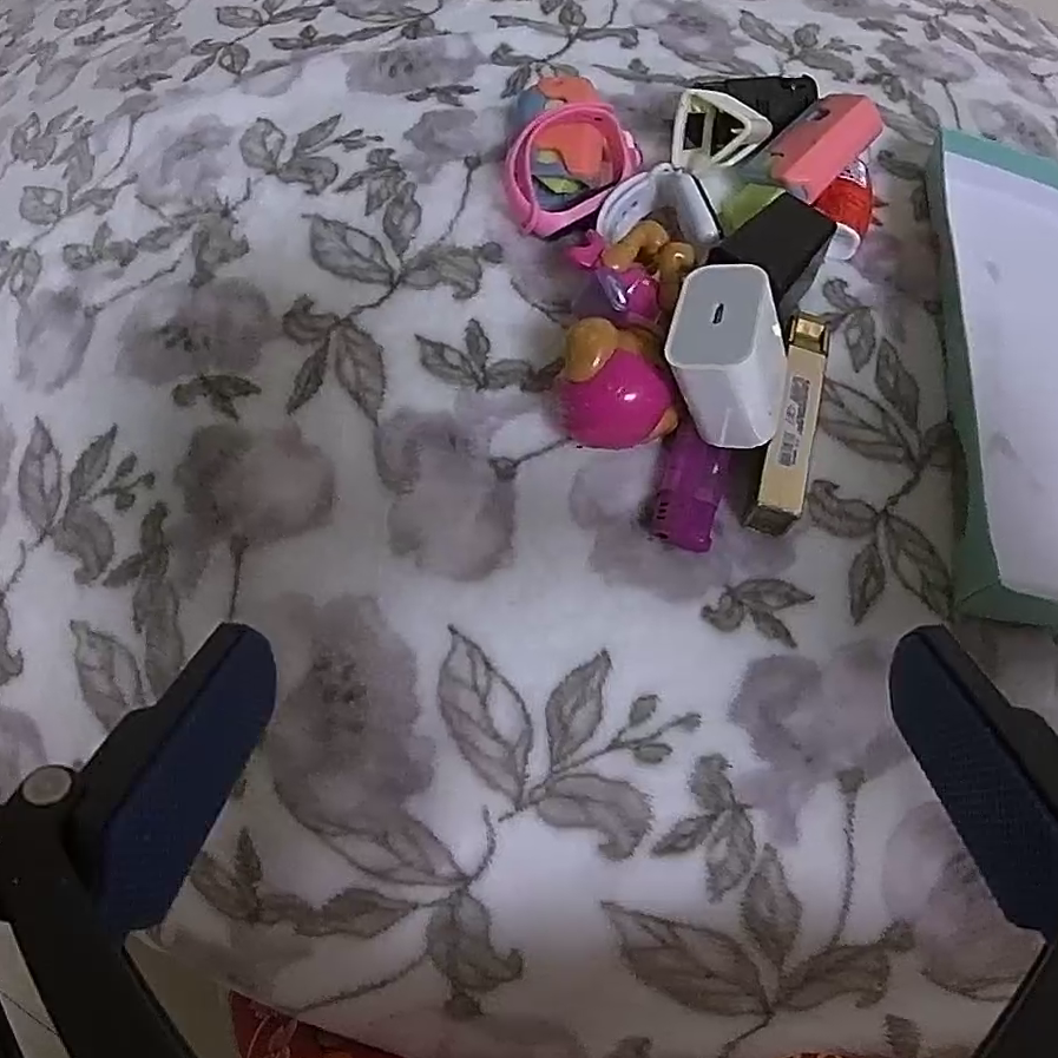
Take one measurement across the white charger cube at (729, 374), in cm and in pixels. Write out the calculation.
Real size: about 5.9 cm
Endpoints: (707, 266), (745, 449)
Apparent size = sqrt((745 - 707)^2 + (449 - 266)^2) = 187 px
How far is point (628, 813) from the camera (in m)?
0.191
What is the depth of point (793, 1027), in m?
0.156
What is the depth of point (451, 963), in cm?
16.6
